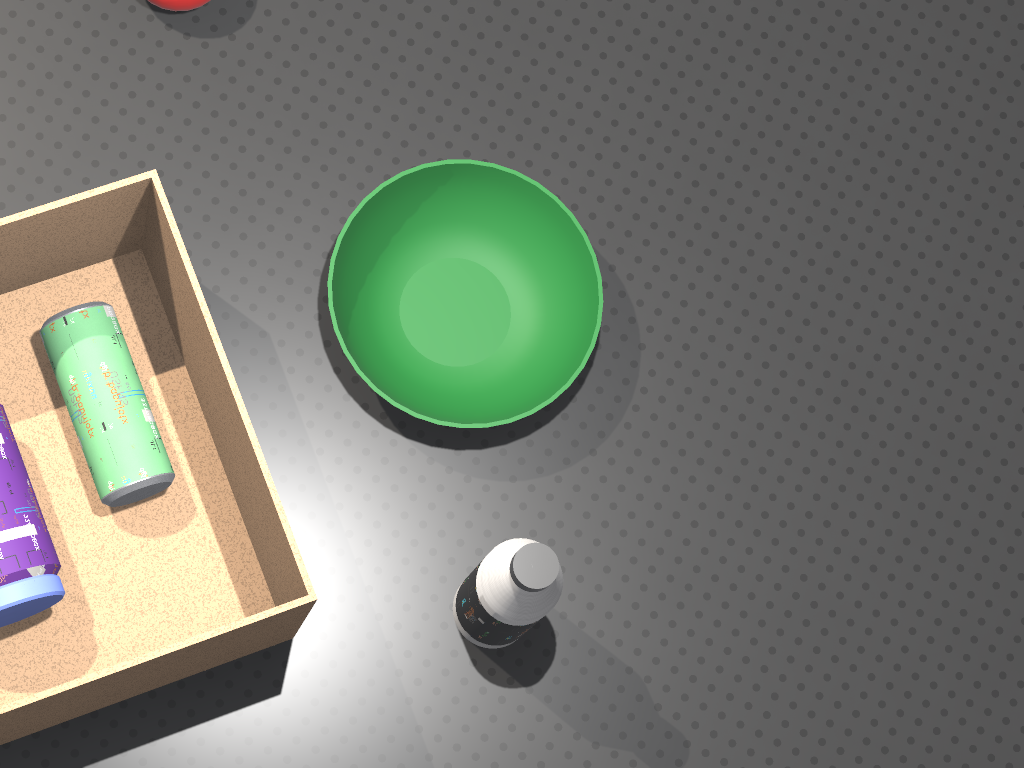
What's the depth to the can at pixel (x=107, y=403)?
Answer: Somewhere near 1.90 m.
Need depth of the bowl at pixel (x=465, y=293) from the camera.
Answer: Somewhere near 2.01 m.
how far away is the bottle at pixel (x=508, y=593) from the camera in this shot
Answer: That's 1.82 m.
The bowl at pixel (x=465, y=293) from the bottle at pixel (x=508, y=593), distance?
Answer: Estimated: 0.28 m.
please estimate depth for the point at (x=511, y=525)
Answer: Roughly 1.98 m from the viewpoint.
What's the depth of the point at (x=489, y=610) in this frame?
Answer: I'd estimate 1.85 m.
Using depth, how far is the point at (x=489, y=610) from the can at pixel (x=107, y=403)?
Answer: They're about 0.30 m apart.
